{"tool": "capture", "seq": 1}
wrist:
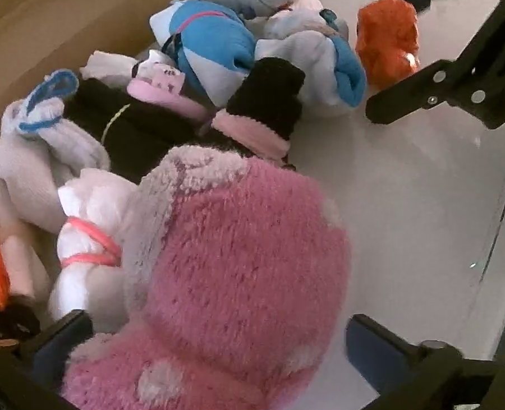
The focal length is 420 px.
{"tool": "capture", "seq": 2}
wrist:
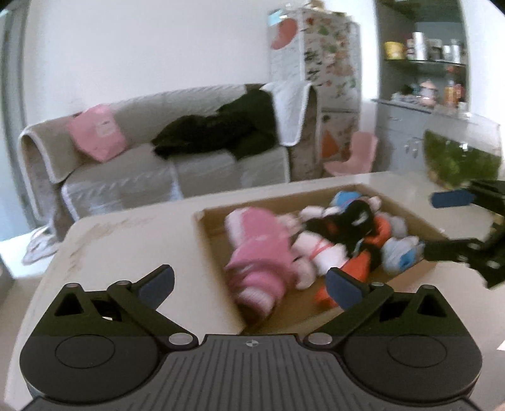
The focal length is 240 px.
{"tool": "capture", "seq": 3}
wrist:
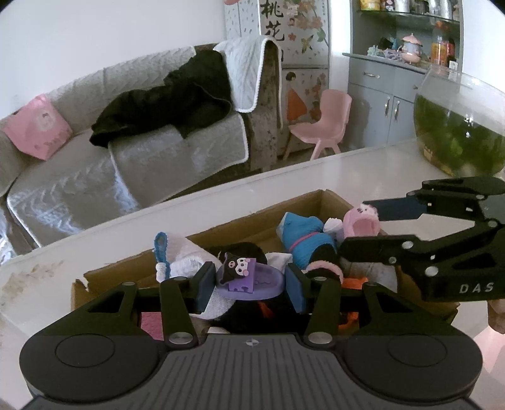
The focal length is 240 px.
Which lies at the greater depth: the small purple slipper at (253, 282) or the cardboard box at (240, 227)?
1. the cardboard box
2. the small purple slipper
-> 1
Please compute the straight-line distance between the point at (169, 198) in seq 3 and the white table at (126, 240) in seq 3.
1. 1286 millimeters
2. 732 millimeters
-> 2
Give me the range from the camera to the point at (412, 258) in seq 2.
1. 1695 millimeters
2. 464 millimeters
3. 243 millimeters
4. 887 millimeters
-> 3
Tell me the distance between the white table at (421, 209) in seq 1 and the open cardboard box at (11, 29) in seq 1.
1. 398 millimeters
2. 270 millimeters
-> 1
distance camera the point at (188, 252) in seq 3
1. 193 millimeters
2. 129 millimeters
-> 1
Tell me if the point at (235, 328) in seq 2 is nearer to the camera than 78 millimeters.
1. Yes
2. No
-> 2
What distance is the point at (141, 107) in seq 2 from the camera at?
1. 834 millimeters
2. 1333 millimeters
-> 2
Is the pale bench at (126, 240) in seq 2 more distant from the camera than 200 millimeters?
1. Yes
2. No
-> 1
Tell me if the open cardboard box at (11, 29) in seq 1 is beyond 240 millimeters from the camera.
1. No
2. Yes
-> 2
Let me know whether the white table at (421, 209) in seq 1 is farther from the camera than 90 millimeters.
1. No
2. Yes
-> 2
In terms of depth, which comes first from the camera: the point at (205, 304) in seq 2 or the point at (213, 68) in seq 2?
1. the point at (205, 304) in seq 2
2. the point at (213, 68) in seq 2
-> 1
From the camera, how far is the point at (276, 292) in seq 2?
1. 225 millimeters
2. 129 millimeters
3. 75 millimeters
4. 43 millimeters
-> 1
